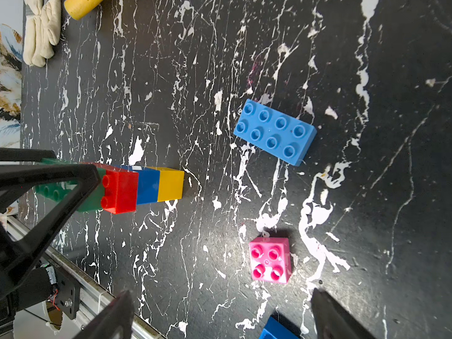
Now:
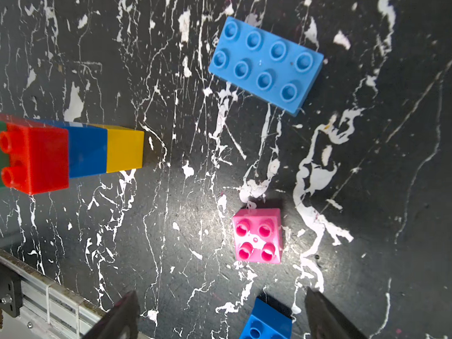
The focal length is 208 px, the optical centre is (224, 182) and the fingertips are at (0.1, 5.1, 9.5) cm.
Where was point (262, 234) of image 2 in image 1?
[271, 257]
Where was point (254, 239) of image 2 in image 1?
[265, 262]
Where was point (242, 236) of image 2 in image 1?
[256, 258]
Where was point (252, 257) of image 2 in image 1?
[263, 277]
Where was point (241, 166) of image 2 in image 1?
[257, 202]
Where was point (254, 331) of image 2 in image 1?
out of view
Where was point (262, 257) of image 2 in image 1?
[271, 276]
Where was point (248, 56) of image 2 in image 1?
[260, 125]
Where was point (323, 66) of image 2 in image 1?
[317, 131]
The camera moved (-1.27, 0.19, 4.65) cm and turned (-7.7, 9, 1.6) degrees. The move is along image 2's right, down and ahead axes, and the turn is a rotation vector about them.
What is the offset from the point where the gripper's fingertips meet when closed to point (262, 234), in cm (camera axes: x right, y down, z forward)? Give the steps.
Same point in image 1: (271, 257)
Lens distortion: small
Without the rotation = (271, 257) rotated by (7.7, -9, -1.6) degrees = (238, 225)
Shift in x = 238 - 262 = -24 px
Pixels from centre = 238 - 224 = 14 px
Depth = (focal length * move right - pixels from centre * move ahead) / shift = (208 * (-1.27) - 14 * 4.65) / (-24) = (-264.16 - 65.1) / (-24) = -329.26 / (-24) = 13.7 cm
Right of the camera ~ 2.5 cm
Down from the camera ~ 3.2 cm
Offset = (right, down, depth) - fingertips = (2.5, 3.2, 13.7) - (0.1, 5.1, 9.5) = (2.4, -1.9, 4.2) cm
Between the fingers? no
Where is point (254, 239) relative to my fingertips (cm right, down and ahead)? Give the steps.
Same point in image 1: (265, 262)
Lens distortion: small
Without the rotation = (265, 262) rotated by (7.7, -9, -1.6) degrees = (233, 229)
Shift in x = 233 - 254 = -21 px
Pixels from centre = 233 - 224 = 9 px
Depth = (focal length * move right - pixels from centre * move ahead) / shift = (208 * (-1.27) - 9 * 4.65) / (-21) = (-264.16 - 41.85) / (-21) = -306.01 / (-21) = 14.6 cm
Right of the camera ~ 2.1 cm
Down from the camera ~ 3.8 cm
Offset = (right, down, depth) - fingertips = (2.1, 3.8, 14.6) - (0.1, 5.1, 9.5) = (2.0, -1.3, 5.1) cm
Between the fingers? no
